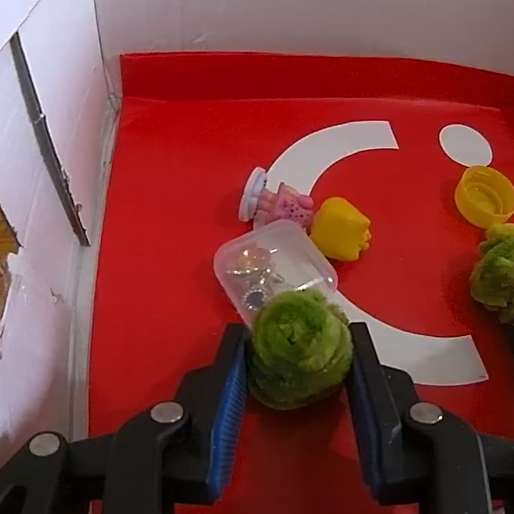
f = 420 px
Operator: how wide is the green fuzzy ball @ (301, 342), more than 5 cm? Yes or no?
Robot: no
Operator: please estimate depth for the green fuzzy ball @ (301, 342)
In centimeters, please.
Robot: Close to 10.2 cm.
